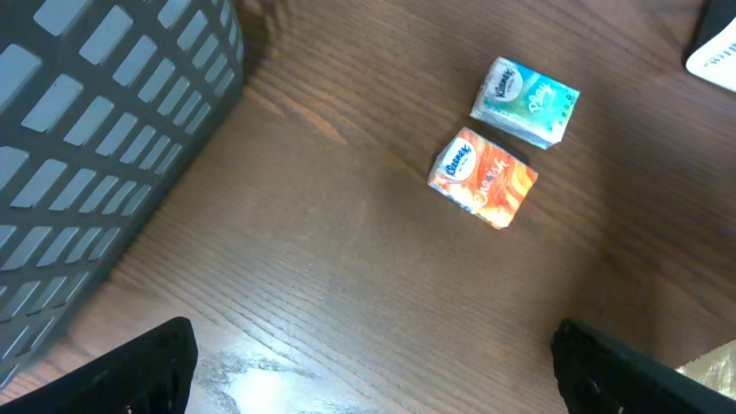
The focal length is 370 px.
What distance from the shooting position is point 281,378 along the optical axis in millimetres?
299

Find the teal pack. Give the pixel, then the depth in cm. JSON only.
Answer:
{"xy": [528, 101], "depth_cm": 30.6}

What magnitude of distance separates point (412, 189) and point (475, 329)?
12.8 centimetres

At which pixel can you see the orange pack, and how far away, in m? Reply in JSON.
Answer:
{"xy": [483, 177], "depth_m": 0.298}

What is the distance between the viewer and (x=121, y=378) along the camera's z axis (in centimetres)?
7.1

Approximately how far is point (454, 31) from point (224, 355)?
0.347 m

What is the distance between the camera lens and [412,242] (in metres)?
0.316

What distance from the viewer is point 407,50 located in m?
0.340

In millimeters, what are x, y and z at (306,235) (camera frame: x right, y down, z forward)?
(-54, 23, 315)

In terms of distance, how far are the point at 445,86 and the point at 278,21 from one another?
0.537 ft

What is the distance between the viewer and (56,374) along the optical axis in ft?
0.967

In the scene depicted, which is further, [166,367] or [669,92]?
[669,92]

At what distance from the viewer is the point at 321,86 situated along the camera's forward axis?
1.091 feet

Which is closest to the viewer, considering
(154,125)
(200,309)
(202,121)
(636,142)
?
(154,125)

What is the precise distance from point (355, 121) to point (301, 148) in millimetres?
53

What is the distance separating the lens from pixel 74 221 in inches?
8.24

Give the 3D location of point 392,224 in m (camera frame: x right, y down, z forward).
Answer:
(0.019, 0.014, 0.318)

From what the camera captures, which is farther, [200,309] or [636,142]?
[636,142]

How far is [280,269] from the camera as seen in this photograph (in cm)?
31.0
